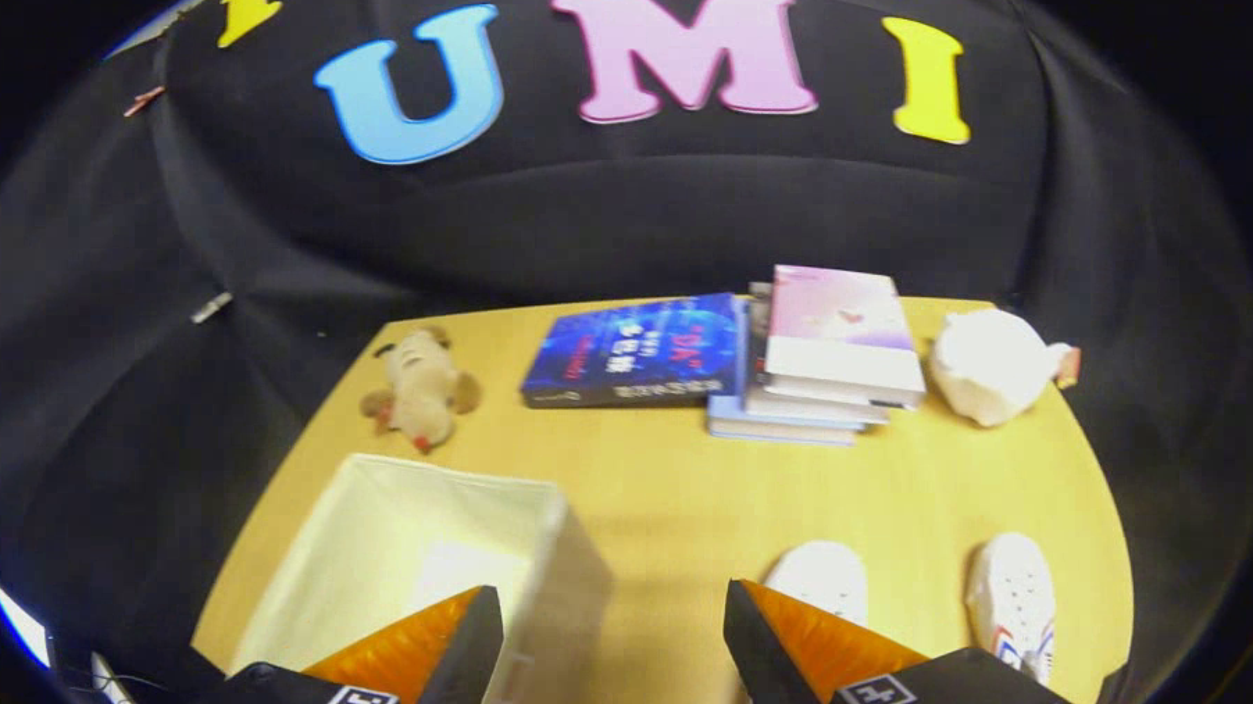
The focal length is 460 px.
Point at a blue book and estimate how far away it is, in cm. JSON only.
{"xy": [631, 352], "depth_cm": 54.5}
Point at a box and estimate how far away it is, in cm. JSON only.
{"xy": [414, 560], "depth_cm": 39.8}
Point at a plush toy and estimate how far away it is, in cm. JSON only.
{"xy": [421, 392], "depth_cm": 57.7}
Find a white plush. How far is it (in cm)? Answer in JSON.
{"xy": [992, 365], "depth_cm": 36.8}
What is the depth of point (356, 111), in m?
0.522
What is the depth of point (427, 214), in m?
0.704
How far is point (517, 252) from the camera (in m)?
0.753
